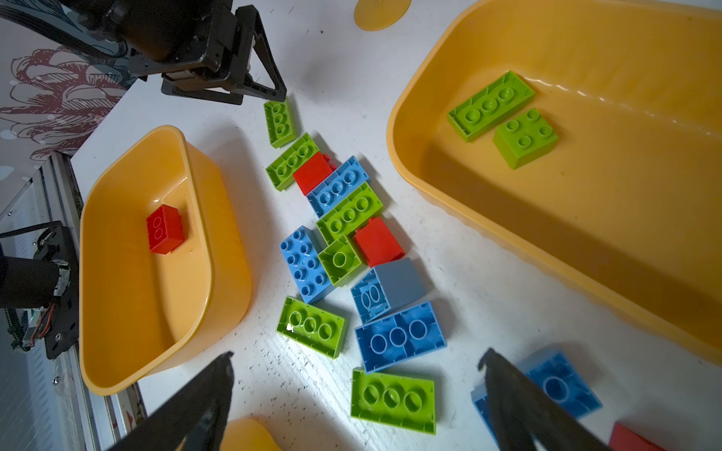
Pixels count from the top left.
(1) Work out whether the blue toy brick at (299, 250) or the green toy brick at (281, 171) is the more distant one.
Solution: the green toy brick
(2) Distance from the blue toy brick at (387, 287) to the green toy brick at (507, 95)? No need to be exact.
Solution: ~7 inches
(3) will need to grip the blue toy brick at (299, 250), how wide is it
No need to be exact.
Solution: ~1 inch
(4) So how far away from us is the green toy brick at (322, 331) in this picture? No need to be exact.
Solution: ~9 inches
